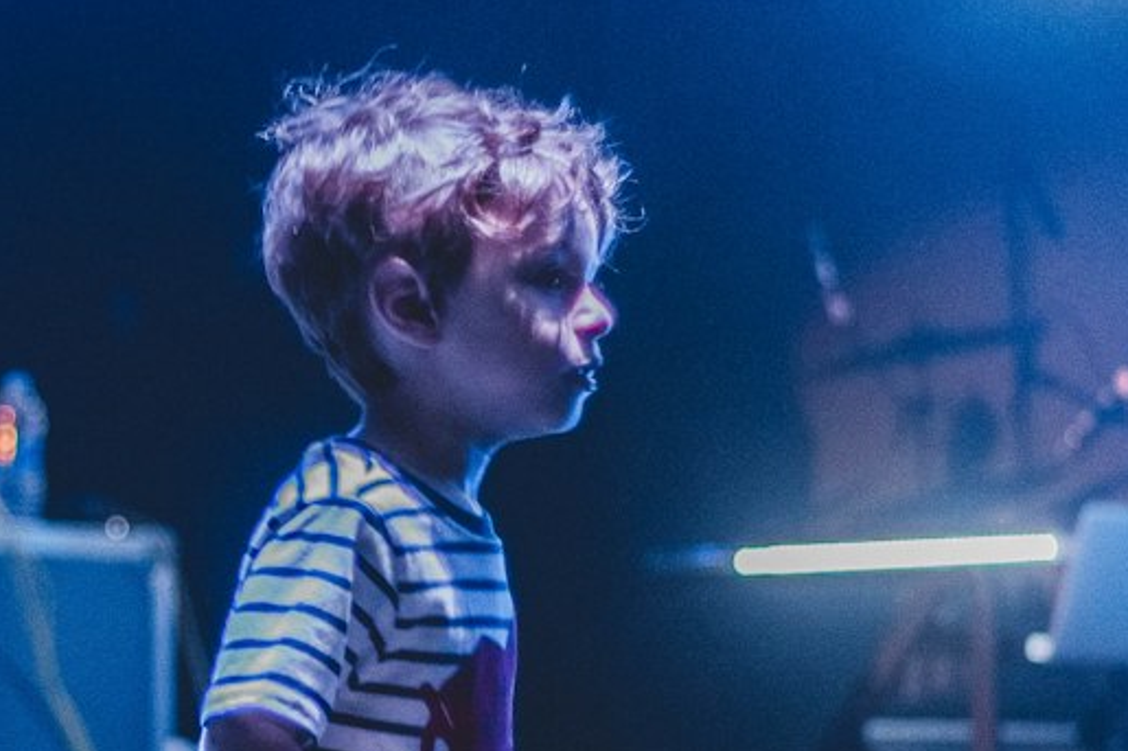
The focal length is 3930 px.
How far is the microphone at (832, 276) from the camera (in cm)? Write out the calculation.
Edges: (815, 223), (842, 329)
Physical span across the view ~ 23.8 cm
Span in pixels = sqrt((842 - 815)**2 + (329 - 223)**2) = 109 px
Distance = focal length * physical span / span in pixels = 3930 * 23.8 / 109 = 858.1 cm
